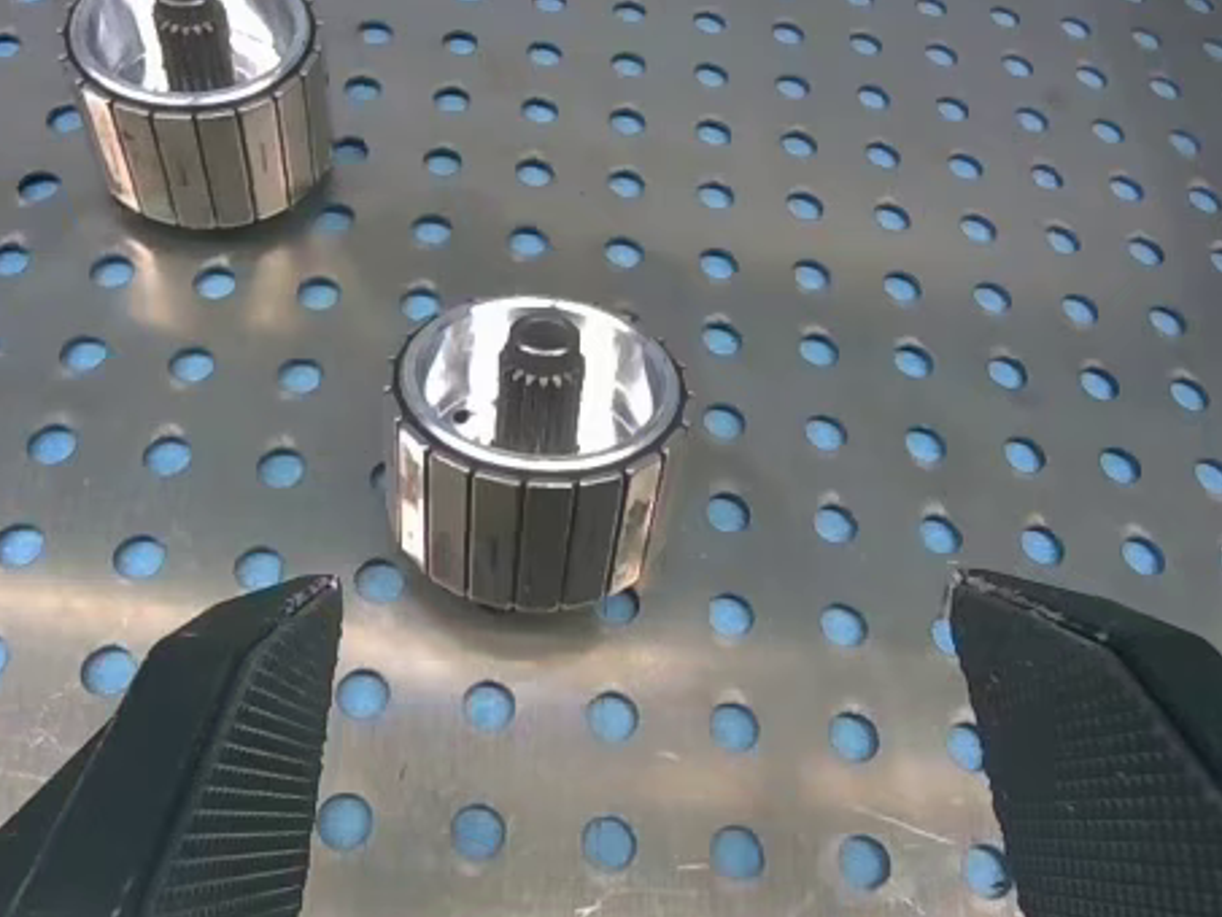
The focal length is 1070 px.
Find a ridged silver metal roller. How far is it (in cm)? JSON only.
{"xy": [198, 68], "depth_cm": 16.6}
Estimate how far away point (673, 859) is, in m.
0.14
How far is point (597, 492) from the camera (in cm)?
13.0
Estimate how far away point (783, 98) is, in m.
0.22
